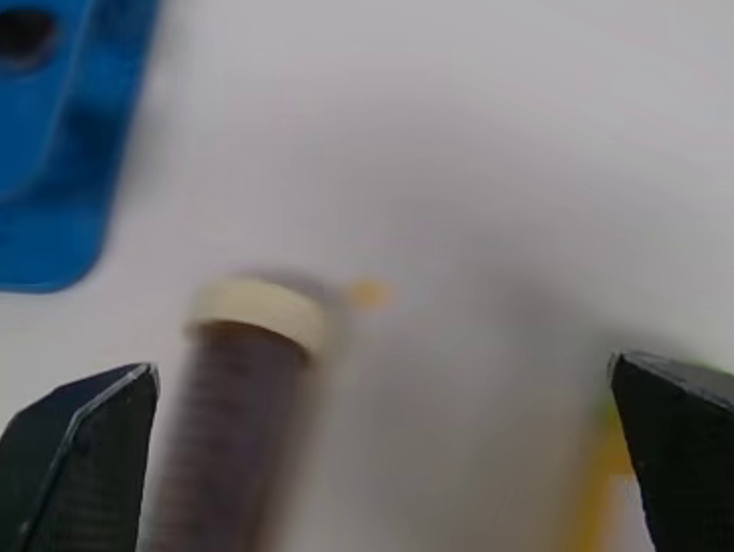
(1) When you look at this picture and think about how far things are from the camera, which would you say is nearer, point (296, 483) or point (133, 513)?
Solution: point (133, 513)
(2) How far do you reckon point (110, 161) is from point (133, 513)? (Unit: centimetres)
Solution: 16.4
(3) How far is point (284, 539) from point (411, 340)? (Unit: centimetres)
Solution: 6.1
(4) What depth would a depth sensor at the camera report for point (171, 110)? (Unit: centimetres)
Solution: 24.6
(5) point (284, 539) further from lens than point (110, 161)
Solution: no
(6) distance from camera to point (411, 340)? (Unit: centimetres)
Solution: 20.8
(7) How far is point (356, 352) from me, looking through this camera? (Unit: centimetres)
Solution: 20.6
